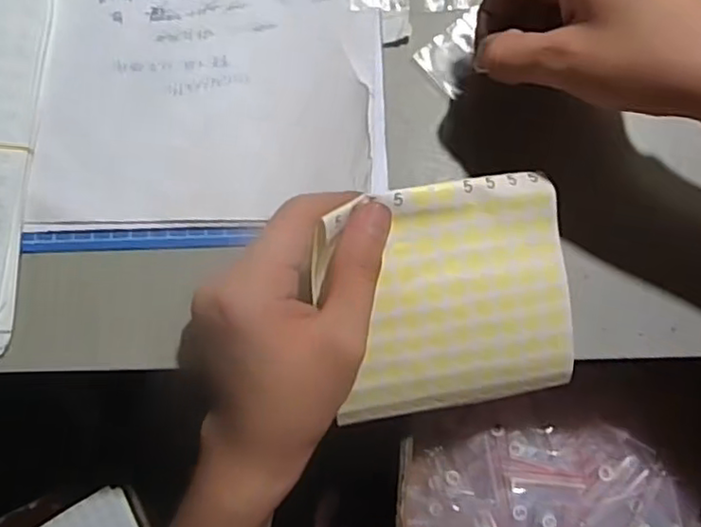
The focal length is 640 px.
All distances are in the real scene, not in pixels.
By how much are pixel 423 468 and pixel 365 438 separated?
0.211ft

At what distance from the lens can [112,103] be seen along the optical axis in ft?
1.129

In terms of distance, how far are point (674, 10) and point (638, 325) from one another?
15.9 centimetres

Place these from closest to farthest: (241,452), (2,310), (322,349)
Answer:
(322,349) < (241,452) < (2,310)

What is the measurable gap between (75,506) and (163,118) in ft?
1.366

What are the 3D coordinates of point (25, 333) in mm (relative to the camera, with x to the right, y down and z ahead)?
(-169, 36, 331)

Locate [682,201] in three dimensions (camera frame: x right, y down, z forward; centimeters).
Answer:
(18.3, -3.4, 35.2)

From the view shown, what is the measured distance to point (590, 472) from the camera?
44.9 centimetres

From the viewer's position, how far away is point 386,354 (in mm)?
309

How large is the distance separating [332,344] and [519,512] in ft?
0.844

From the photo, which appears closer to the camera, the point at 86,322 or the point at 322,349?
the point at 322,349

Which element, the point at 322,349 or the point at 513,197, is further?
the point at 513,197

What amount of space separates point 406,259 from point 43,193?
0.639 ft

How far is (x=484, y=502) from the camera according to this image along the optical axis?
446mm

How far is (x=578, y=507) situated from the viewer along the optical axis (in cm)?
44.7

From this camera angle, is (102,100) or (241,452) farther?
(102,100)

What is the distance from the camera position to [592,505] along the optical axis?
0.447 metres

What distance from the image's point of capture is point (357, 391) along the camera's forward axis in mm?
313

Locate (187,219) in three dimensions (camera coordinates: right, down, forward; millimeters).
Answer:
(-87, -23, 340)

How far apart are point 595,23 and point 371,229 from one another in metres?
0.126

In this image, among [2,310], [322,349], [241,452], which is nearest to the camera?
[322,349]

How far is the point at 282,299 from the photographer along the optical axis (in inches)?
10.44

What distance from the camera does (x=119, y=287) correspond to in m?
0.335
